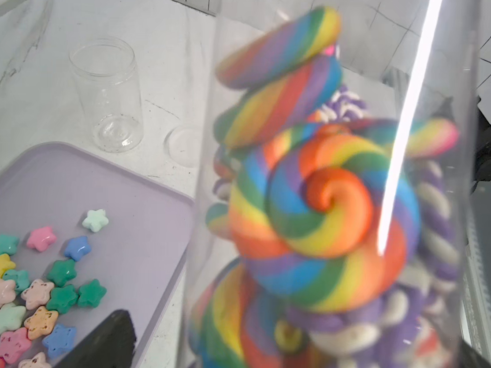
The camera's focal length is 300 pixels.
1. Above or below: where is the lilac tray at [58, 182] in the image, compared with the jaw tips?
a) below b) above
b)
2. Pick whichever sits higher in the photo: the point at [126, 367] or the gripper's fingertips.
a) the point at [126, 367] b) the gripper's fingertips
b)
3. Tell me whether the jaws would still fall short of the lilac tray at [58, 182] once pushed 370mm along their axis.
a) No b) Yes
a)
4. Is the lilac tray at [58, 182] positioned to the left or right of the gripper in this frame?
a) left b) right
a)
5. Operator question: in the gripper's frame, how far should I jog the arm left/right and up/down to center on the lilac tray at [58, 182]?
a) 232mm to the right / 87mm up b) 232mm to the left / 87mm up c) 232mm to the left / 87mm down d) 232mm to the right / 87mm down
c)
